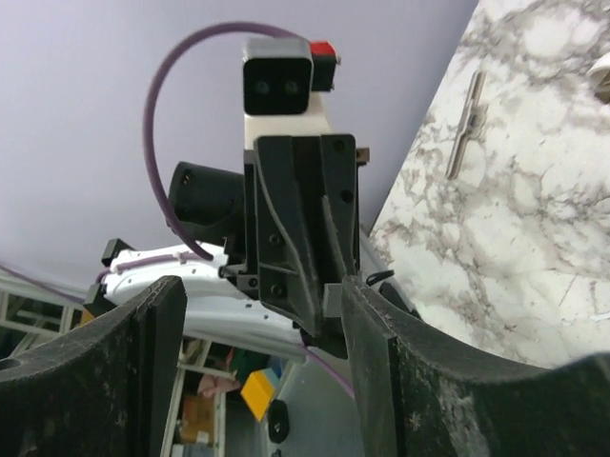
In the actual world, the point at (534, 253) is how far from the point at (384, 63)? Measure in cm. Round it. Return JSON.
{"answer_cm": 43}

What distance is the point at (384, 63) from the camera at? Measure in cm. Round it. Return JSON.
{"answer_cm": 70}

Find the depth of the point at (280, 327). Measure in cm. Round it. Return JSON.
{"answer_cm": 51}

